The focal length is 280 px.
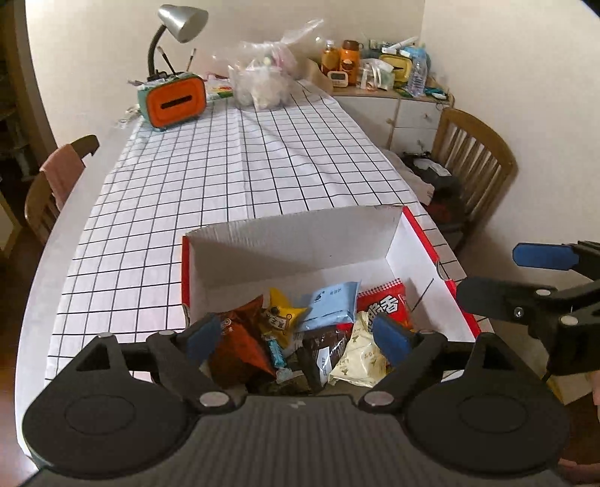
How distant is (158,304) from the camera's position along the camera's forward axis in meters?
0.363

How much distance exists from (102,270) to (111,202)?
19.0cm

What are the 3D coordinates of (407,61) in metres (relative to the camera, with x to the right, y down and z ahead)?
(0.483, -0.836, 0.967)

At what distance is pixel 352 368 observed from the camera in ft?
0.815

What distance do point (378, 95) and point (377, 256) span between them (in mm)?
818

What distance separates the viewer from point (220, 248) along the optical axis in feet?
1.094

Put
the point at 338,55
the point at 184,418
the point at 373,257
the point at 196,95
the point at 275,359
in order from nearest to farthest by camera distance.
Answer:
1. the point at 184,418
2. the point at 275,359
3. the point at 373,257
4. the point at 196,95
5. the point at 338,55

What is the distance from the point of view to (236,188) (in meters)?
0.534

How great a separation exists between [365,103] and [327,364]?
97.9 centimetres

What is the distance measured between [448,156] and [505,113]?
1.222 feet

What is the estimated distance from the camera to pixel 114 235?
44.5 cm

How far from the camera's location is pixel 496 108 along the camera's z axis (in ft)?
2.545

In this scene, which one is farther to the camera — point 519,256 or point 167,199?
point 167,199

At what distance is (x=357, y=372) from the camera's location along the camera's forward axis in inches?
9.63

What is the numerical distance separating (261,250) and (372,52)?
1.145 meters

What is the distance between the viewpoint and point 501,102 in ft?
2.417

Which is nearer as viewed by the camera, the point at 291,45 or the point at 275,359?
the point at 275,359

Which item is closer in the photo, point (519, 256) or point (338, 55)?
point (519, 256)

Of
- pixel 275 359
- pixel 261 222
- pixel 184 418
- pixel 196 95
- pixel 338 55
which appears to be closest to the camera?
pixel 184 418

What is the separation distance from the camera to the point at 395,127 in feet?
3.449

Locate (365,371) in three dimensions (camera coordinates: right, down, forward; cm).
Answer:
(6.3, 11.1, 23.9)

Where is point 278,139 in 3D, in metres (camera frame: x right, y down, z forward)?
(-0.048, -0.280, 0.667)

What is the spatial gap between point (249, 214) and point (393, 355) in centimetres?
41.5
